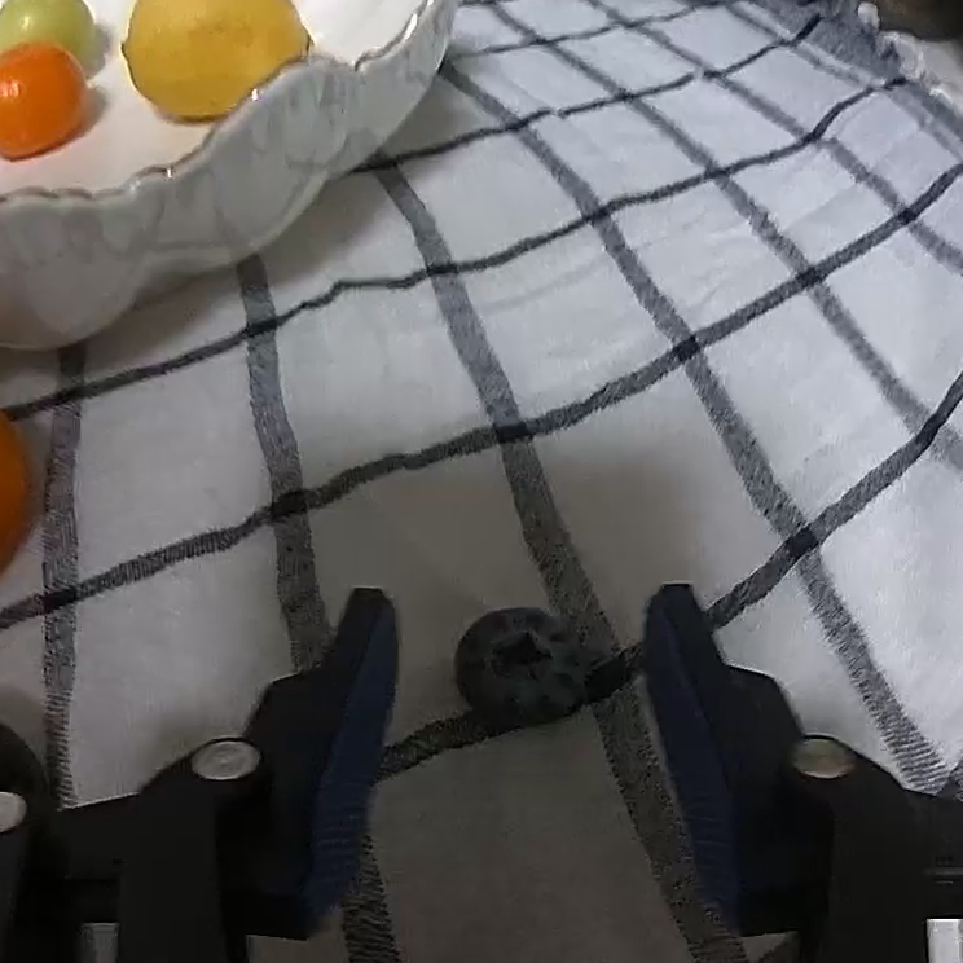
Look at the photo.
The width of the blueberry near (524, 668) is one inch.
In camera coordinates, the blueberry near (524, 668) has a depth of five inches.
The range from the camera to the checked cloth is eight inches.
